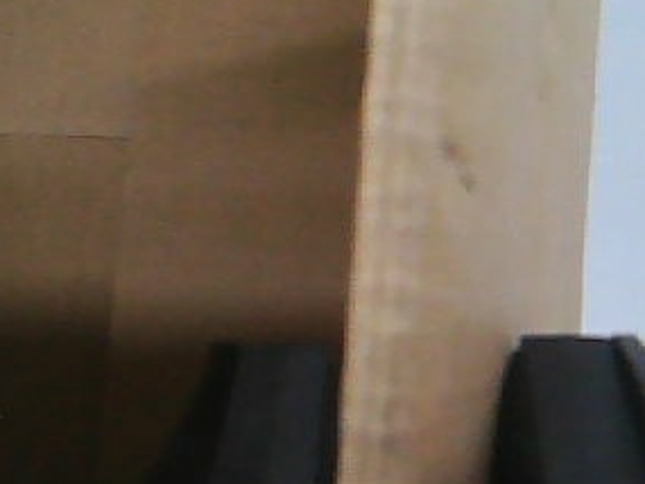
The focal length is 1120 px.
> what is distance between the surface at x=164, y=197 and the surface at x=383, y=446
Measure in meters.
0.279 meters.
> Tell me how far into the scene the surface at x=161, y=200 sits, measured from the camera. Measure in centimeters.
35.8 centimeters.
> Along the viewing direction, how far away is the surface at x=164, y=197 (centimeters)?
35.8 centimeters.
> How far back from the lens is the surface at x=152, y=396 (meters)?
0.356 meters.
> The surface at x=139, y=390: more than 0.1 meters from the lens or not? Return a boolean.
True
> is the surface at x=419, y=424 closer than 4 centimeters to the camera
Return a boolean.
False
